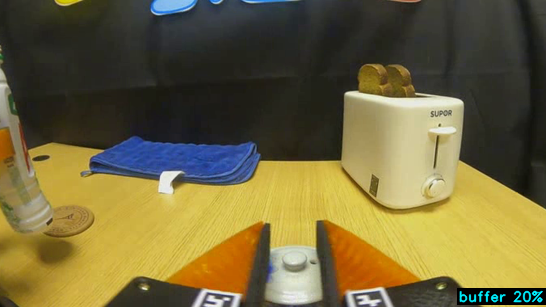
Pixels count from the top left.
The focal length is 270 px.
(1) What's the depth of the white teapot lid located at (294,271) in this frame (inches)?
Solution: 4.1
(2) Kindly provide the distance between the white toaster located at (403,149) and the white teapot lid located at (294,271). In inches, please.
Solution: 9.2
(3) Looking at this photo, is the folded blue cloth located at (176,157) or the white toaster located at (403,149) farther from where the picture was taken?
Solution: folded blue cloth
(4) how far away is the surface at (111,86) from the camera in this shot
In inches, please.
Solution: 20.4
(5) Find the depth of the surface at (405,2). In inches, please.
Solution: 16.5
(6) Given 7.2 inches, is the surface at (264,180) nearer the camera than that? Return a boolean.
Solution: False
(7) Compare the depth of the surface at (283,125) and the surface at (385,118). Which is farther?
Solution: surface at (283,125)
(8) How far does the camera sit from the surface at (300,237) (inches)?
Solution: 11.0
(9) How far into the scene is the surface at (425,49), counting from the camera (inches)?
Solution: 17.9
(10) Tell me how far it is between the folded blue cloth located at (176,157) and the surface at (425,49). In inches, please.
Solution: 23.5
